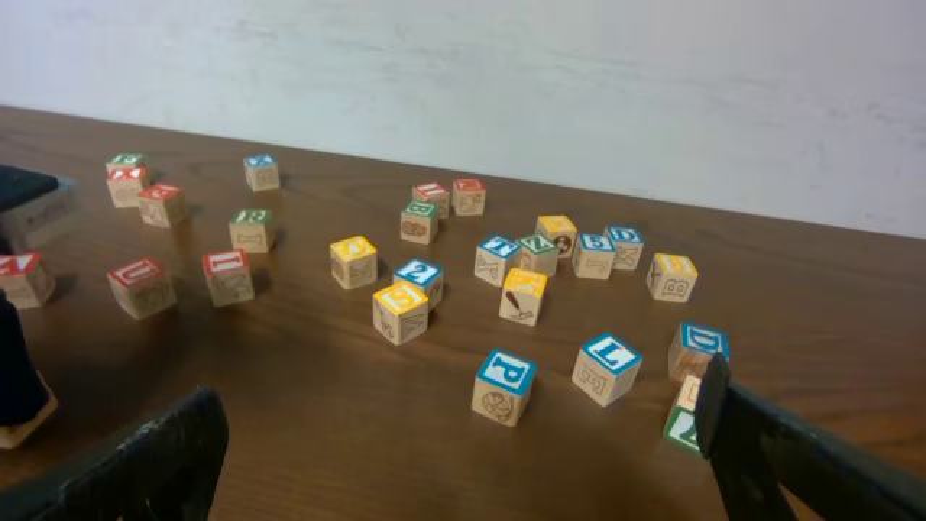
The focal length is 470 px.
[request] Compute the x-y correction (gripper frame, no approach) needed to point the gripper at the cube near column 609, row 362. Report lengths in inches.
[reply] Shift 3.8 in right and 4.5 in down.
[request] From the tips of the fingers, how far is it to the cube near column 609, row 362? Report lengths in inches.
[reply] I estimate 9.1 in.
